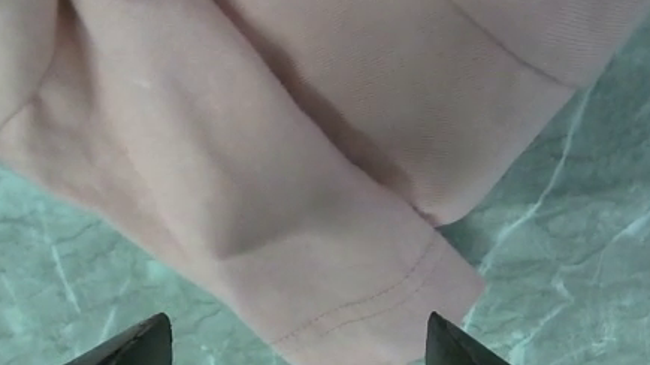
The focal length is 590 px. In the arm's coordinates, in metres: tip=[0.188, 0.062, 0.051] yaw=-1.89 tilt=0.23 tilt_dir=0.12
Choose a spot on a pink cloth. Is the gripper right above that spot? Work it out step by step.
Pink cloth: pixel (280, 89)
Spot straight below the gripper: (309, 260)
Error right in the image ≈ -0.007 m
Error up in the image ≈ 0.049 m
Image right, in the arm's axes = (cos(yaw), sin(yaw)) = (cos(-1.89), sin(-1.89)) = (-0.314, -0.949)
Image up, in the arm's axes = (-sin(yaw), cos(yaw)) = (0.949, -0.314)
Move = error right × image right + error up × image up = -0.007 × (-0.314, -0.949) + 0.049 × (0.949, -0.314) = (0.049, -0.009) m
New position = tip + move = (0.188, 0.062) + (0.049, -0.009) = (0.237, 0.053) m
Distance to move = √(0.049² + (-0.009)²) = 0.050 m
Lined up (within 0.02 m)? 0.050 ≥ 0.02, so no
